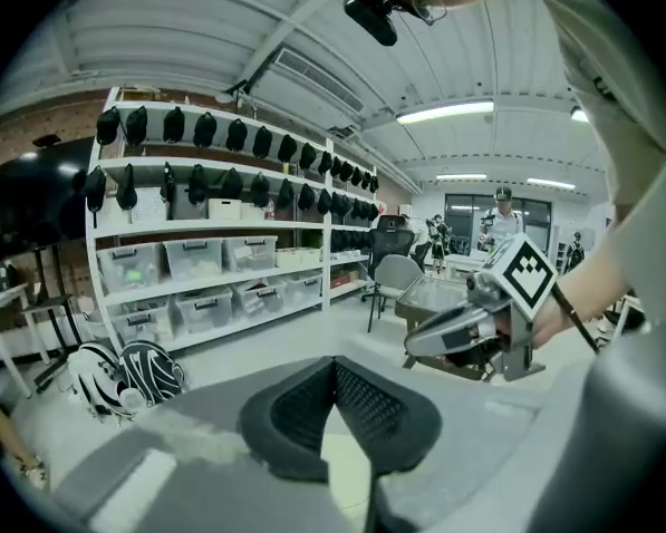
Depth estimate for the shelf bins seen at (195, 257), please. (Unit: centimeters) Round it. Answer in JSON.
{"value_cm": 100}
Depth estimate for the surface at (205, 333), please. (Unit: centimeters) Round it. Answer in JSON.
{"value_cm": 108}
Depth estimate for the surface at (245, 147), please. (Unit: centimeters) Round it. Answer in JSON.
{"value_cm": 138}
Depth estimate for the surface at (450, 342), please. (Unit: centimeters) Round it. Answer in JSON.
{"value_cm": 15}
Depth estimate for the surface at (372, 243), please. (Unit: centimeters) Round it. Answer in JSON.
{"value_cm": 204}
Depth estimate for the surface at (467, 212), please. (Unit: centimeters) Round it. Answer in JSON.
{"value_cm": 420}
